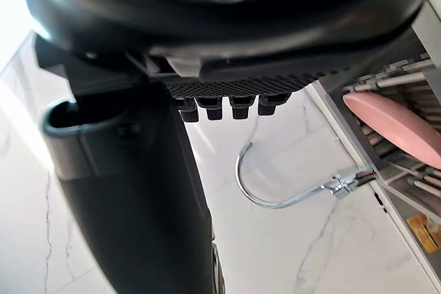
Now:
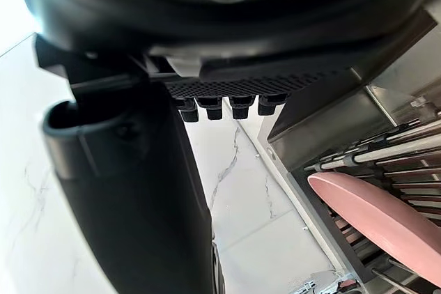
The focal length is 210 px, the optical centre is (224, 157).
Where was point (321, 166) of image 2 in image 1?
[354, 88]
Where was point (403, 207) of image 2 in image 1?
[400, 115]
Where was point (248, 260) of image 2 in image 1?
[288, 164]
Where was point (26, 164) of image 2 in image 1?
hidden
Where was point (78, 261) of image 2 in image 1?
hidden
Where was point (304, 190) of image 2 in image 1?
[339, 107]
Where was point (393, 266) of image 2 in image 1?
[404, 158]
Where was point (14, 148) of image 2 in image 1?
hidden
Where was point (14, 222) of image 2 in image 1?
hidden
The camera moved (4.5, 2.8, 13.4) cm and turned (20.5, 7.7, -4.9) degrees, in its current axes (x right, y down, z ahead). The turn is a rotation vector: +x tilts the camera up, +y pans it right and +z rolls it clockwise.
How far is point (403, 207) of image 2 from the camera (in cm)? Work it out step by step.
Same point in image 1: (400, 115)
Lens distortion: small
With the camera's turn undone = (400, 115) rotated by (-20.5, -7.7, 4.9) degrees = (357, 204)
Parallax in x = 357 − 403 = -46 px
Pixels from centre = 357 − 224 = 133 px
Depth = (focal length × move right − pixels from centre × move ahead) ÷ parallax = (210 × 4.5 − 133 × 13.4) ÷ (-46) = (945 − 1782.2) ÷ (-46) = -837.2 ÷ (-46) = 18.2 cm
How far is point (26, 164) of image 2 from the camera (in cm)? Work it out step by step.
Same point in image 1: hidden, so can't triangulate
Depth ≈ 66.2 cm
